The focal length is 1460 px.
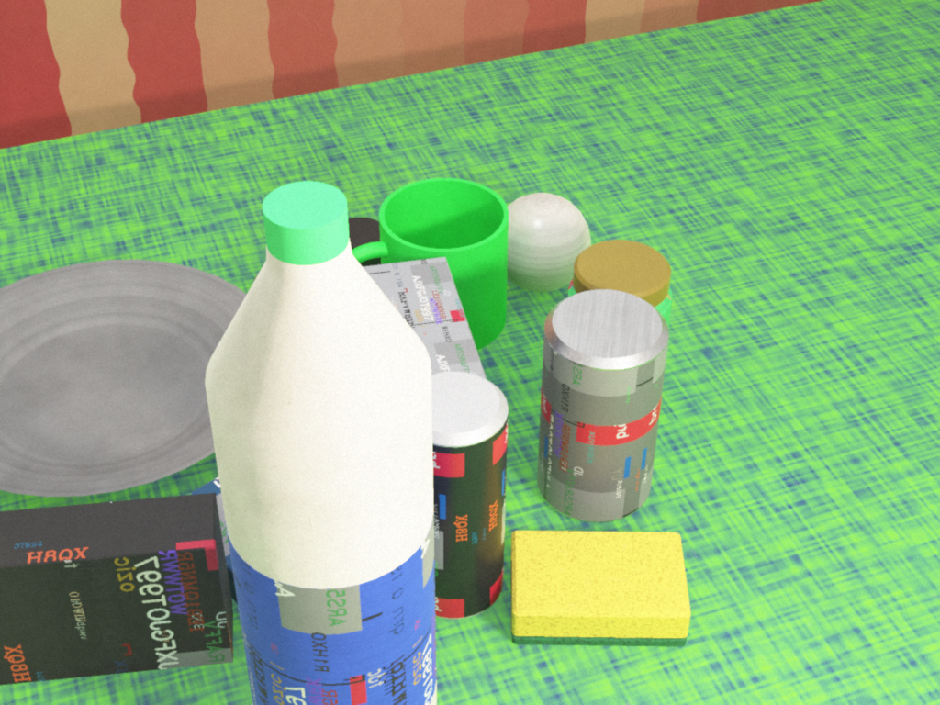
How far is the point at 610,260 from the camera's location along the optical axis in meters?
0.846

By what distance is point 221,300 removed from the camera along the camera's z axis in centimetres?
95.2

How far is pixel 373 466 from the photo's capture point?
0.551 m

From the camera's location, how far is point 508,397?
90.8cm

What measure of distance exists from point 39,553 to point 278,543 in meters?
0.175

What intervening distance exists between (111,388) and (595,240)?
0.354m

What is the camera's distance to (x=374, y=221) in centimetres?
100.9

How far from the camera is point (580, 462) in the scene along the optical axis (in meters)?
0.793

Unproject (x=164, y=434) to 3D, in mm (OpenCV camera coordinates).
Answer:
(-183, 49, 874)

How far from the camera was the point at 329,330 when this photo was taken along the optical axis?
528mm

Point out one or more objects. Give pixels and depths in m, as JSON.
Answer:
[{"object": "bottle", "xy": [326, 470], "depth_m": 0.544}, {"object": "sponge", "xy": [598, 588], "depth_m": 0.755}]

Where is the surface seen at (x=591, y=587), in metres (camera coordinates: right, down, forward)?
(0.063, 0.122, 0.756)

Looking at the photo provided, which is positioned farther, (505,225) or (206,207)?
(206,207)

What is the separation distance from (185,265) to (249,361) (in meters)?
0.491

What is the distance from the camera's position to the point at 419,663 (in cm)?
65.0

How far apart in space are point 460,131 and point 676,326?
28.2 cm

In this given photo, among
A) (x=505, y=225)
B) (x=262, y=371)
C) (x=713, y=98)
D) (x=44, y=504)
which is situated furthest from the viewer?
(x=713, y=98)

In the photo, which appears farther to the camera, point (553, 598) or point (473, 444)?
point (553, 598)
